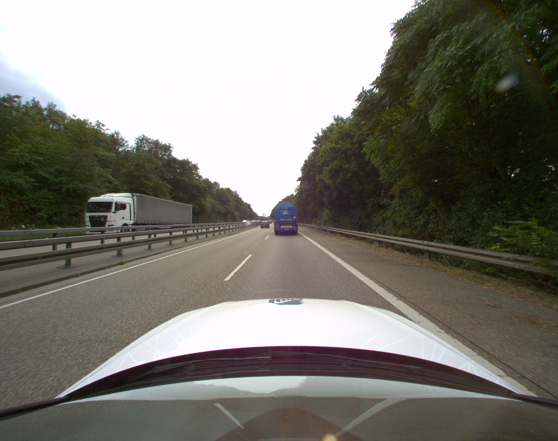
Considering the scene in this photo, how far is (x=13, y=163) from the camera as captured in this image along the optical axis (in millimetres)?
19240

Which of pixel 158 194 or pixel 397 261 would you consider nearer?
pixel 397 261

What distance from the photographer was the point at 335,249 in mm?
10797

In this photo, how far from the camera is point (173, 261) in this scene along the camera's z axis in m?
7.97

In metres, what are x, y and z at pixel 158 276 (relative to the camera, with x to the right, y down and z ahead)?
(-3.46, 1.57, 5.79)

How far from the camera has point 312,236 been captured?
19923mm

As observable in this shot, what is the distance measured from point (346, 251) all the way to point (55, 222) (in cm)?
2993

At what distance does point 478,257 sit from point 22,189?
32.3 m

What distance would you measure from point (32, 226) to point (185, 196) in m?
29.2

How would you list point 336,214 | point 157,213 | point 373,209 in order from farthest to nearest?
point 336,214
point 157,213
point 373,209

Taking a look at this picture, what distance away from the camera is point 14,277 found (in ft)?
17.8

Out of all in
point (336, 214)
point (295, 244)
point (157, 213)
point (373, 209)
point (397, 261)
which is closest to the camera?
point (397, 261)

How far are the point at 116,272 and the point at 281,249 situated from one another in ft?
22.0

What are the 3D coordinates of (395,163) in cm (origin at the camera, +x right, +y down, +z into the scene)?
(630, -305, 1167)

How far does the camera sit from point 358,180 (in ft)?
66.8

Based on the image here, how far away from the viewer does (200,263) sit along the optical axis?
750 cm

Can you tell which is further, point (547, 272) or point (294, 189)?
point (294, 189)

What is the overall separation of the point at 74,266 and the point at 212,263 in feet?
13.9

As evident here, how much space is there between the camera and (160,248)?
11196 mm

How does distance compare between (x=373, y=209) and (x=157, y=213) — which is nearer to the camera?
(x=373, y=209)

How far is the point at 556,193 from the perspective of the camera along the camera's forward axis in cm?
562

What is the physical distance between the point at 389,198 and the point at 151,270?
704 inches

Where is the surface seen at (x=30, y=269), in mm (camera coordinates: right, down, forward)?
(-7537, 1465, 6228)
